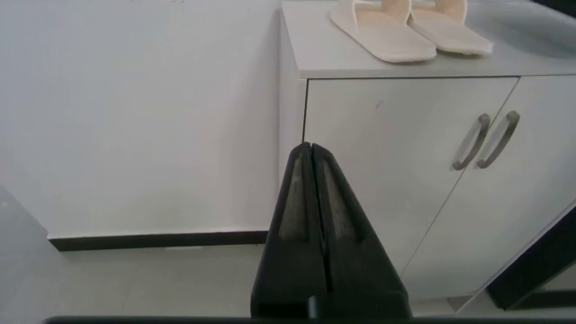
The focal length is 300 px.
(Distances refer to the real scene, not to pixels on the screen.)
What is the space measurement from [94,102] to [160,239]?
436 millimetres

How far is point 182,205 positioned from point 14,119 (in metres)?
0.369

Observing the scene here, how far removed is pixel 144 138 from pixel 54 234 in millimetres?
436

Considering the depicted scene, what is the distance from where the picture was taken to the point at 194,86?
21.19 inches

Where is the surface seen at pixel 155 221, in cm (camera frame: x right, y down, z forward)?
(-35.1, 14.8, 77.6)

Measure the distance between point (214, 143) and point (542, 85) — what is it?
20.98 inches

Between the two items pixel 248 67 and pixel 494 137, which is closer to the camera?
pixel 494 137

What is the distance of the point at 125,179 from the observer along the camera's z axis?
668mm

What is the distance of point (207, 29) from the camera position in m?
0.478

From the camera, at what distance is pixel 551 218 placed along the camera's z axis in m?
0.507

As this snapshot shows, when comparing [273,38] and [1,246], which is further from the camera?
[1,246]

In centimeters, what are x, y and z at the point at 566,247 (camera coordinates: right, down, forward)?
(60.9, 17.7, 63.3)

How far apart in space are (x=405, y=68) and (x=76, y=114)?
0.583m

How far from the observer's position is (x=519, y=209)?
1.566 feet

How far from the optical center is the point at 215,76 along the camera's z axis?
52.9cm

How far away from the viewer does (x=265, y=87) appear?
1.818 feet

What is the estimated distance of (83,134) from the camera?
0.582 metres

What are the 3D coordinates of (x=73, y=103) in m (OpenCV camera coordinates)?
(-0.396, -0.116, 0.537)

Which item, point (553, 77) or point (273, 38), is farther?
point (273, 38)

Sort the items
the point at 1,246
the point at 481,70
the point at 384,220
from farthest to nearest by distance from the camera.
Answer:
the point at 1,246, the point at 384,220, the point at 481,70

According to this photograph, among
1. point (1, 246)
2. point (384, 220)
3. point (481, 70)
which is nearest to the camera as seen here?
point (481, 70)

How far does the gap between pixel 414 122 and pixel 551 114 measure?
0.553 ft

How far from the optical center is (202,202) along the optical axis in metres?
0.745
